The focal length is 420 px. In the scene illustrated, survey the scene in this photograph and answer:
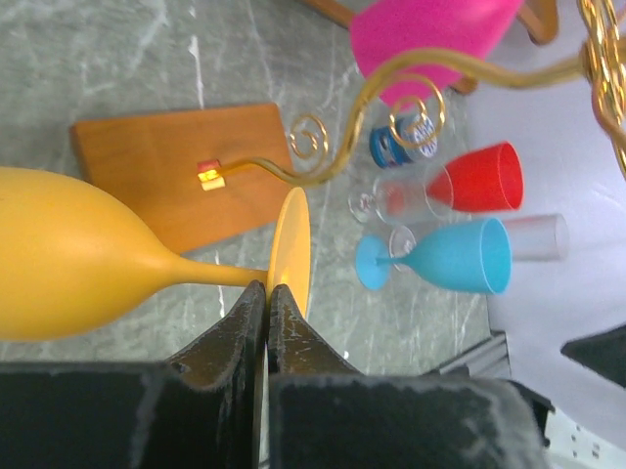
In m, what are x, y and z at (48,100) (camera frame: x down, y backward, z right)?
(-0.102, -0.307, -0.201)

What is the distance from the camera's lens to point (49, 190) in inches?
6.35

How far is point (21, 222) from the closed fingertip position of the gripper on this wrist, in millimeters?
97

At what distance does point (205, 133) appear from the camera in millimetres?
382

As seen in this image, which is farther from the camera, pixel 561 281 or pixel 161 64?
pixel 561 281

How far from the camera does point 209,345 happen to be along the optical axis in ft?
0.282

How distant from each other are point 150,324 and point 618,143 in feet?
1.095

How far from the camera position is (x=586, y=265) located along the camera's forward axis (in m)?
0.761

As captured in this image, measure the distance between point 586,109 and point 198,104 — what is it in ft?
2.217

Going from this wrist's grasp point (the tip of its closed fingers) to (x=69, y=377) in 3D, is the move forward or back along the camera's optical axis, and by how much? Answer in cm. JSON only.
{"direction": "back", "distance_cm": 11.6}

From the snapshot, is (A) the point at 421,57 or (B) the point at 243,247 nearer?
(A) the point at 421,57

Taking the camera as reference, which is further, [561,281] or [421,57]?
[561,281]

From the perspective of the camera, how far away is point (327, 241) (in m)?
0.516

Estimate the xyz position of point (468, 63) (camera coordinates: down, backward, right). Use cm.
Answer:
(-8.5, -21.5, 7.7)

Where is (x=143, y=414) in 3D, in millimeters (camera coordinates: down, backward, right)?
(14, -31, -13)

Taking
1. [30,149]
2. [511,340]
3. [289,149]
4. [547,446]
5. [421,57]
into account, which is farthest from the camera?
[511,340]

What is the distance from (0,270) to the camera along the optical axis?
0.145 m

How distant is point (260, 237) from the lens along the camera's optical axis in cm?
44.3

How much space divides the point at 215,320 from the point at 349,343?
200 mm

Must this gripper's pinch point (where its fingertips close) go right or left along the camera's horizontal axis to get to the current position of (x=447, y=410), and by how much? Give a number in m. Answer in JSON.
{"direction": "right", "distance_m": 0.025}

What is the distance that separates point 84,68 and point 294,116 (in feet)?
0.765

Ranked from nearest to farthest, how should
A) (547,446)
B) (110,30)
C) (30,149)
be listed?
(30,149) < (110,30) < (547,446)

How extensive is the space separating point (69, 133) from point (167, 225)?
0.102 m

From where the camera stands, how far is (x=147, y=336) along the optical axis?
1.135 feet

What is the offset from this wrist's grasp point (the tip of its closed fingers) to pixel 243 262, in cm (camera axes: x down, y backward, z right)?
(1.0, -27.6, -5.6)

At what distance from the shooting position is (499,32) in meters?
0.285

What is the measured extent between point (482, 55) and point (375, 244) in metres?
0.324
